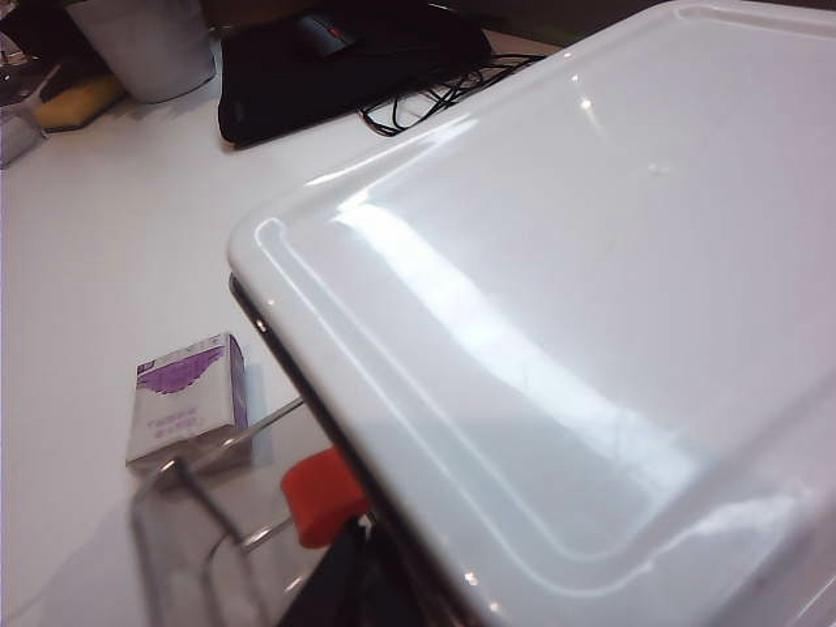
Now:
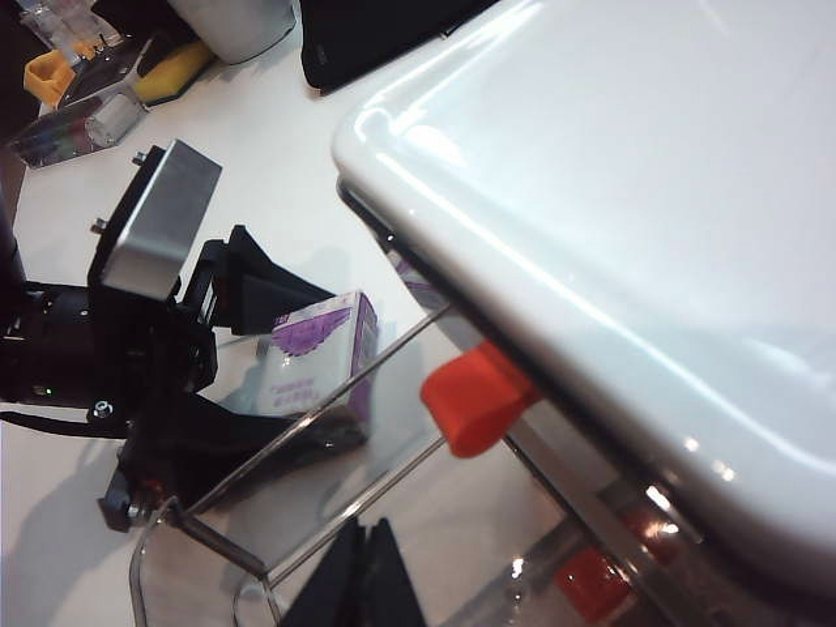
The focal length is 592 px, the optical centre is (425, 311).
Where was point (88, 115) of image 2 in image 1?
out of view
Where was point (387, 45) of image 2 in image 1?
[305, 113]
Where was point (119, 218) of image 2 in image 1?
moved
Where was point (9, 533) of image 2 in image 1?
out of view
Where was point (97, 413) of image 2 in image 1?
out of view
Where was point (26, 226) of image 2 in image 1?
out of view
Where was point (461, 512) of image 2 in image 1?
hidden
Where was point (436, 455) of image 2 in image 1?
hidden
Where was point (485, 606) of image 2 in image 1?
out of view
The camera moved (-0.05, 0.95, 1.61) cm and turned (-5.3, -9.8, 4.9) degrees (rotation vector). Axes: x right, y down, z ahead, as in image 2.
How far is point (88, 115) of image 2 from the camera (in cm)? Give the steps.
In image 1: out of view, so can't triangulate
Estimated depth ≈ 75.9 cm
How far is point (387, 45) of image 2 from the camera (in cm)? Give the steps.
In image 1: (305, 113)
Lens distortion: small
With the camera's turn undone = (305, 113) rotated by (5.3, 9.8, -4.9) degrees = (387, 62)
Disparity in y = 62 - 45 = 17 px
Pixels from centre = 62 - 311 = -249 px
Depth = (focal length * move down - pixels from centre * move ahead) / disparity = (592 * 0.95 - (-249) * 1.61) / 17 = (562.4 - (-400.89)) / 17 = 963.29 / 17 = 56.7 cm
